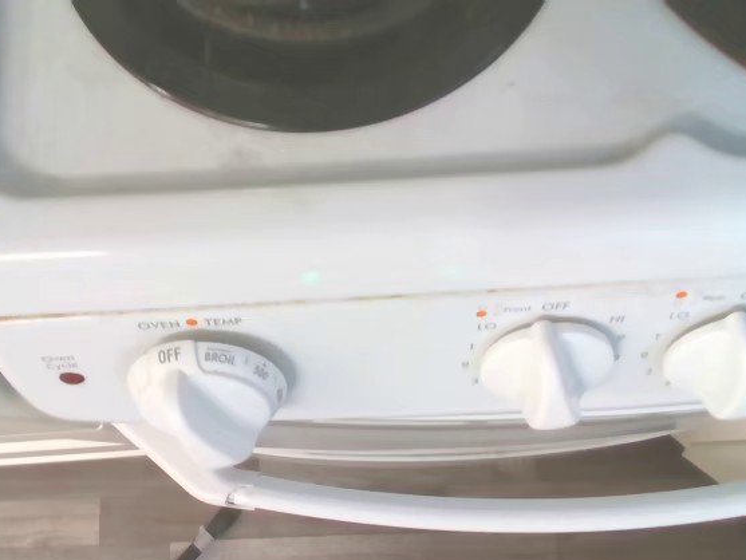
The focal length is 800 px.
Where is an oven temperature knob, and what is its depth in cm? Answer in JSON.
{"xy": [209, 389], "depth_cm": 29.1}
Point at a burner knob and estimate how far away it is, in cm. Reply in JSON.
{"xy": [548, 373], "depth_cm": 29.0}
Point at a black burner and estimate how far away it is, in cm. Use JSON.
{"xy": [300, 54], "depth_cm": 27.3}
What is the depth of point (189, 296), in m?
0.28
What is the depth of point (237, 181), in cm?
27.4
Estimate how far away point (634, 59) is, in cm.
27.8
